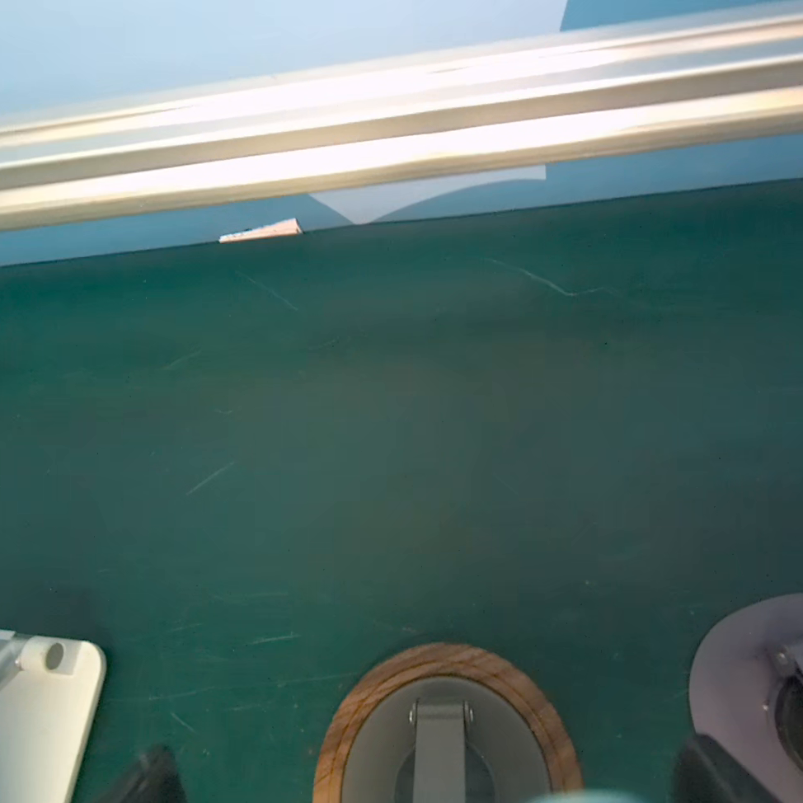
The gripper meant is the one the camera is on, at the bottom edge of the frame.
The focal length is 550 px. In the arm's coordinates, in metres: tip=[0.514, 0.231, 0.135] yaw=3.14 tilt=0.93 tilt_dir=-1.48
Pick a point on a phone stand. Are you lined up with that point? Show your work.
Phone stand: at (445, 736)
Going straight down, the gripper lands at: (410, 770)
Offset right in the image ~ 0.000 m
Offset up in the image ~ 0.005 m
Image right, in the arm's axes = (cos(yaw), sin(yaw)) = (cos(3.14), sin(3.14)) = (-1.000, 0.002)
Image up, in the arm's axes = (-sin(yaw), cos(yaw)) = (-0.002, -1.000)
Move = offset right * image right + offset up * image up = 0.000 * (-1.000, 0.002) + 0.005 * (-0.002, -1.000) = (0.000, -0.005) m
Goal = tip + move = (0.514, 0.231) + (0.000, -0.005) = (0.514, 0.226) m
Distance to move = sqrt(0.000**2 + (-0.005)**2) = 0.005 m
Lined up (within 0.02 m)? 0.005 < 0.02, so yes
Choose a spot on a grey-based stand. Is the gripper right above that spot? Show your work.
Grey-based stand: at (736, 659)
Going straight down, the gripper lands at: (410, 770)
Offset right in the image ~ 0.105 m
Offset up in the image ~ 0.028 m
Image right, in the arm's axes = (cos(yaw), sin(yaw)) = (cos(3.14), sin(3.14)) = (-1.000, 0.002)
Image up, in the arm's axes = (-sin(yaw), cos(yaw)) = (-0.002, -1.000)
Move = offset right * image right + offset up * image up = 0.105 * (-1.000, 0.002) + 0.028 * (-0.002, -1.000) = (-0.105, -0.028) m
Goal = tip + move = (0.514, 0.231) + (-0.105, -0.028) = (0.409, 0.203) m
Distance to move = sqrt((-0.105)**2 + (-0.028)**2) = 0.109 m
Lined up (within 0.02 m)? 0.109 >= 0.02, so no
